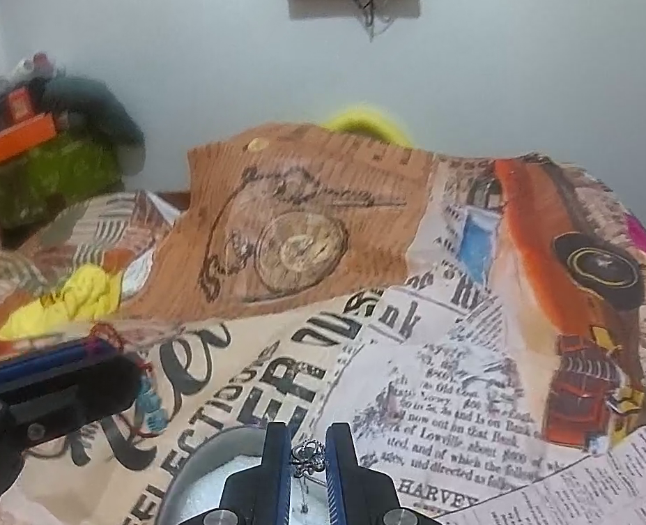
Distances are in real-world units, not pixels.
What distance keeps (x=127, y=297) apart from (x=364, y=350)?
1.512ft

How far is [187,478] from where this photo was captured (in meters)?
0.195

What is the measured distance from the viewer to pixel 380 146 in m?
0.793

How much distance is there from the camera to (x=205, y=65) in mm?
1411

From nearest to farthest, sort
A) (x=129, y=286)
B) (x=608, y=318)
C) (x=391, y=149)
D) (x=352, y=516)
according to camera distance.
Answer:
(x=352, y=516), (x=608, y=318), (x=129, y=286), (x=391, y=149)

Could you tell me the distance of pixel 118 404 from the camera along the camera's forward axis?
0.359 feet

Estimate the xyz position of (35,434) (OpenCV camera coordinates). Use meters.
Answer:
(-0.071, 0.039, 0.082)

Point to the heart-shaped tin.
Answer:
(201,484)

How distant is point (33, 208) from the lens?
1.358 metres

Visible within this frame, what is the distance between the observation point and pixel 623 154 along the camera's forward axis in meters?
1.151

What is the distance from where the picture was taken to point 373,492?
0.083 m

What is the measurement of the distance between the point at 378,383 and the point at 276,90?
4.342 feet

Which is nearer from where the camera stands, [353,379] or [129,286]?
[353,379]

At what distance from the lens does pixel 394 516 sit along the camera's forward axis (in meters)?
0.072

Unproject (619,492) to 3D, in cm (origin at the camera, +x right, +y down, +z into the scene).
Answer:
(18.6, 13.0, 18.9)

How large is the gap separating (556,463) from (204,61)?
1565 mm

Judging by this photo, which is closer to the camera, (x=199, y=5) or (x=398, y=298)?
(x=398, y=298)

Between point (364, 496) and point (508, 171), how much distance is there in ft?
2.398
